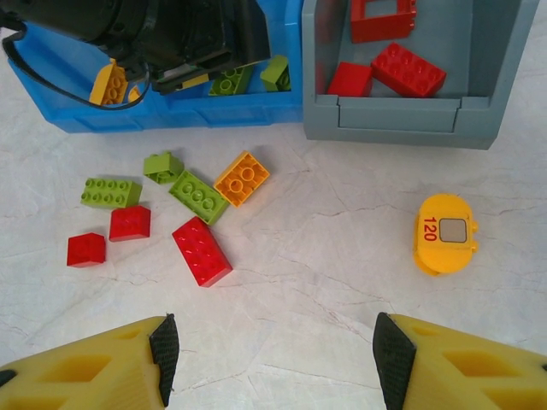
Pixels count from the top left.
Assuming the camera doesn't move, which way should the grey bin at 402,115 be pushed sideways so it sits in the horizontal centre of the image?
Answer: Left
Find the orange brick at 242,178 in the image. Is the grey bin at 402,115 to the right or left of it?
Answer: Right
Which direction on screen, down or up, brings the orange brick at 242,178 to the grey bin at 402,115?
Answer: Up
